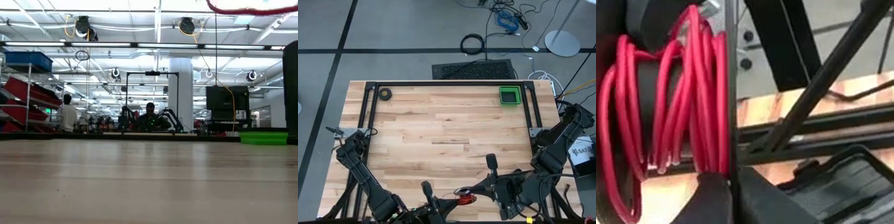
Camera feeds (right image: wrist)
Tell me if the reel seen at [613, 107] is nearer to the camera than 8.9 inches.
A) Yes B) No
A
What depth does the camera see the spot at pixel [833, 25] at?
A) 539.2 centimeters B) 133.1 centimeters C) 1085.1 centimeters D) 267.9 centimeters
D
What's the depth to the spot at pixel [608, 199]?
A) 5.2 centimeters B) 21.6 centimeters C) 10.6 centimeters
C
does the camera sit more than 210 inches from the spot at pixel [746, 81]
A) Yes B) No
B
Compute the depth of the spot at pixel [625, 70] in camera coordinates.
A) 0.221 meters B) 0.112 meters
B
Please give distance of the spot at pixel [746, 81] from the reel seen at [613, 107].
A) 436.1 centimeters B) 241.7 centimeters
B
